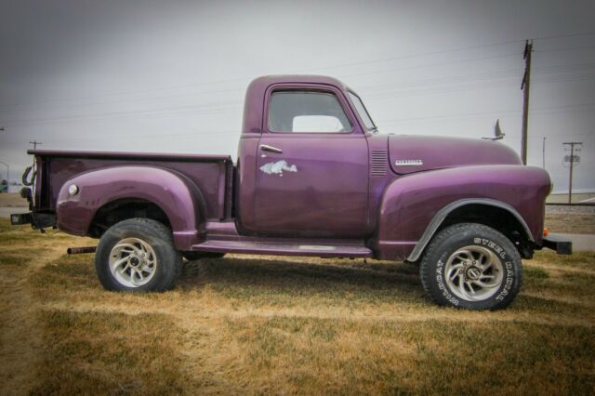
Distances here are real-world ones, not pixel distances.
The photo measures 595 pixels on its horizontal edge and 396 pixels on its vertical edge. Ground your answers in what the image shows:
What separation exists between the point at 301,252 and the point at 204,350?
134cm

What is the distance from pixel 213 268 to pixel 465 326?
314 centimetres

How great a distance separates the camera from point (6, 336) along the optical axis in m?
2.75

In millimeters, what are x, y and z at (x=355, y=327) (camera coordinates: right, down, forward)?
(436, 974, 2924)

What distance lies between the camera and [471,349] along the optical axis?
2.57m

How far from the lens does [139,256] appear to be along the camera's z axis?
12.4ft

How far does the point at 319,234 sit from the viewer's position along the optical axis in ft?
12.5

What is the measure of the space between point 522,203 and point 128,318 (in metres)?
3.43

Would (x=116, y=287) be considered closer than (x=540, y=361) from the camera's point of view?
No

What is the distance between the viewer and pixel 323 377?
2.18 metres

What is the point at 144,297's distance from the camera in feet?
11.8

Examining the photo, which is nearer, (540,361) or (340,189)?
(540,361)

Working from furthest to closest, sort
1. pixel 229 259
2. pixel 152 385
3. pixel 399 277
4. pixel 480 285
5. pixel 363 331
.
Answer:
pixel 229 259
pixel 399 277
pixel 480 285
pixel 363 331
pixel 152 385

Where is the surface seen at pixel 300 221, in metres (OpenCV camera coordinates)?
(0.03, 0.23, 3.75)

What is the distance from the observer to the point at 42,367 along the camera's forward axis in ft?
7.48

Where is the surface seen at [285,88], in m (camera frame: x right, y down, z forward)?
(-0.12, -1.11, 3.97)

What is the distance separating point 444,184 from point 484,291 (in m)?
1.00

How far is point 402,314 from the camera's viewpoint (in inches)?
130

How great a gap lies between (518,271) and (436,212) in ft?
2.70

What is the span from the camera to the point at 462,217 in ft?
12.1

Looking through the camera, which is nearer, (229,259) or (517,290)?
(517,290)

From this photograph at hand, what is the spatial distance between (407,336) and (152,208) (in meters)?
2.80

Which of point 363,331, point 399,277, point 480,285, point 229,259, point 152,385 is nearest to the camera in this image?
point 152,385
